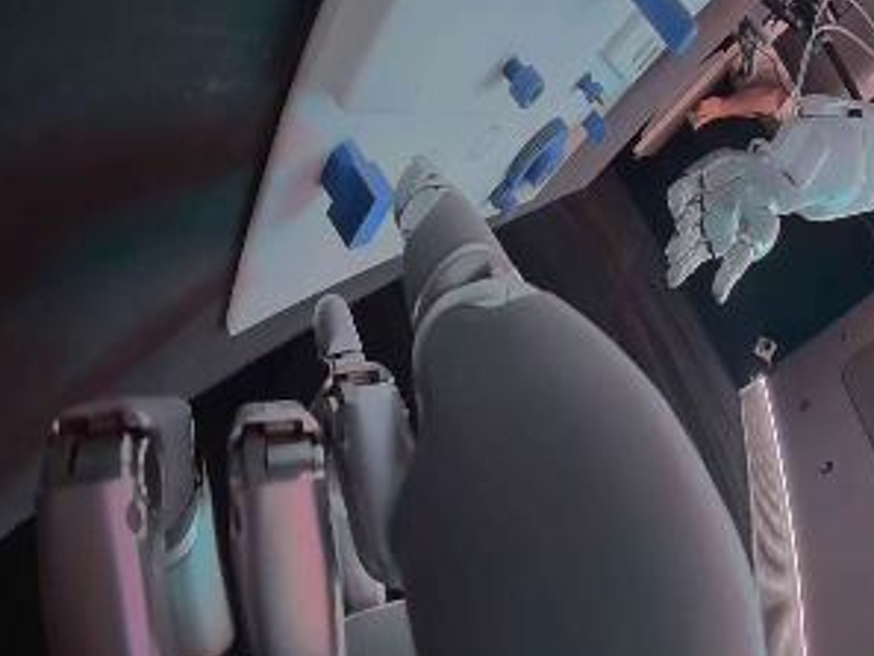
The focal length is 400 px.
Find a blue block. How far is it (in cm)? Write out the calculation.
Pixel: (357, 186)
Edges: (331, 213), (379, 170)
Size in the image = √((379 - 331)² + (213 - 170)²) = 64 px
Real size ≈ 2.1 cm
Distance = focal length × real size / size in the image = 400 × 2.1 / 64 = 13.1 cm
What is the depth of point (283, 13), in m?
0.079
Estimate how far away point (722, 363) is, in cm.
245.7
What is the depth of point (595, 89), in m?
0.247
